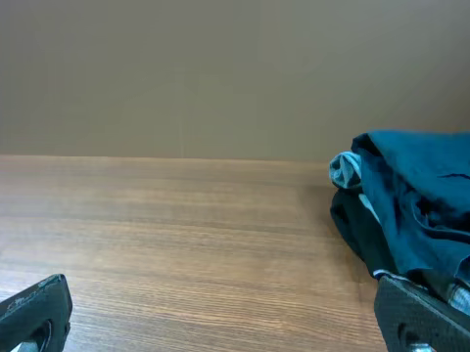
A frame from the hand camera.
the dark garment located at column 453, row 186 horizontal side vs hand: right
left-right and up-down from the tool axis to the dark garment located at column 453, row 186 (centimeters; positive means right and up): (21.3, -6.4)
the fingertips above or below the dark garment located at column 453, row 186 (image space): below
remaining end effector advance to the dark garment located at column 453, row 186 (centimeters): 20.0
